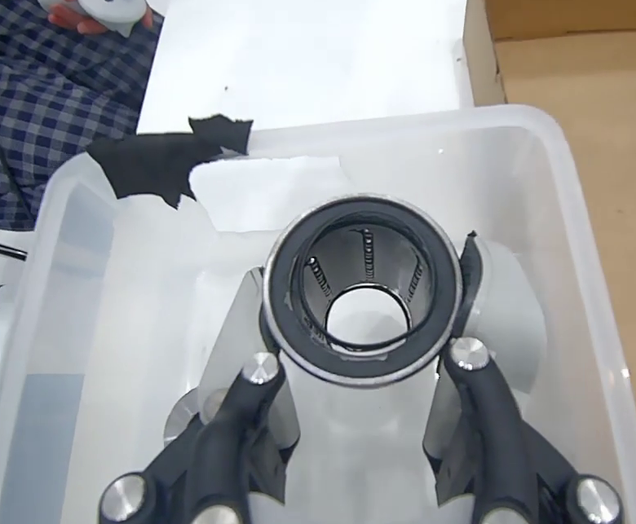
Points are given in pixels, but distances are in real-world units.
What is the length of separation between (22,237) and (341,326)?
2.392 ft

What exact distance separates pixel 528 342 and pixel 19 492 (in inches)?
6.35

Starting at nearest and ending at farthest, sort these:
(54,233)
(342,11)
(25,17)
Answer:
(54,233) → (342,11) → (25,17)

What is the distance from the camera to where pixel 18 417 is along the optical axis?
13.3 cm

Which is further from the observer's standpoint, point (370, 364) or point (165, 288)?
point (165, 288)

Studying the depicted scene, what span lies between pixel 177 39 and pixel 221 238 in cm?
23.0

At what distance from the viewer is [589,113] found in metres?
0.230

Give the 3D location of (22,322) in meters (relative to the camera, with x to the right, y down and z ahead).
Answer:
(-0.100, 0.021, 0.144)

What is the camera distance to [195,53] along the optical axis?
0.340 meters

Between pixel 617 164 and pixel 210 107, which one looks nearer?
pixel 617 164

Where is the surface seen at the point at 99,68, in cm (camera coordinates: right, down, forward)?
(-27.3, -24.0, 51.9)

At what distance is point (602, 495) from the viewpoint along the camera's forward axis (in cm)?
6.0

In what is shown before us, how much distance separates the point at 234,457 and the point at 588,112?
283 mm

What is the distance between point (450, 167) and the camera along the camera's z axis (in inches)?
6.15

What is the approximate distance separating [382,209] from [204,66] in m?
0.284

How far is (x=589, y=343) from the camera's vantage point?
101 mm

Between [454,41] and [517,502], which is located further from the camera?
[454,41]

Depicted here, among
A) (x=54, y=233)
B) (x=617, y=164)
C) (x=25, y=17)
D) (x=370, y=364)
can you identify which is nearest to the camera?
(x=370, y=364)

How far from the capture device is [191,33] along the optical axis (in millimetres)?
352

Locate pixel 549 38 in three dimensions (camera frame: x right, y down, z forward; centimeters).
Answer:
(16.7, -16.6, 26.1)

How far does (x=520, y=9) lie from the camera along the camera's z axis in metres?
0.246

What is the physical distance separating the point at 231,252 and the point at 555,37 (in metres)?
0.277

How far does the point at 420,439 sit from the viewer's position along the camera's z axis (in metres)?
0.186
